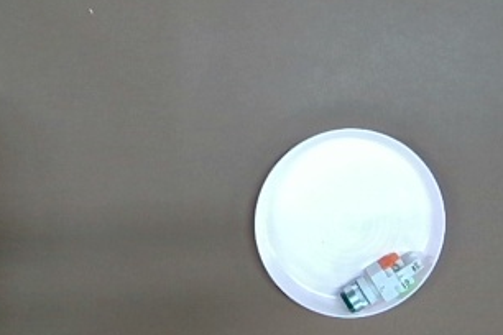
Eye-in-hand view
how wide would u say the plate is
No need to be exact. Write numbers in words.
Answer: one hundred eighty-four millimetres
